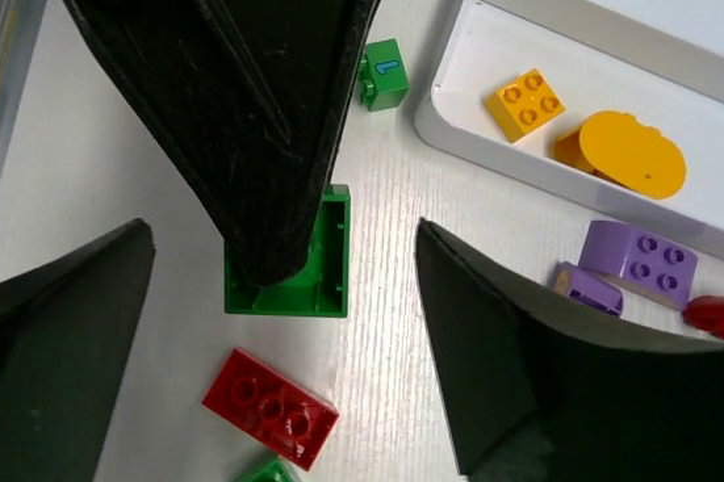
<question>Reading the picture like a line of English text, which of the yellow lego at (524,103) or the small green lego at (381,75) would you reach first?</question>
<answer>The small green lego.</answer>
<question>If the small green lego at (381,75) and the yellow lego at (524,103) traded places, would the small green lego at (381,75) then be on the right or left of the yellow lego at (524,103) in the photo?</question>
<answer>Right.</answer>
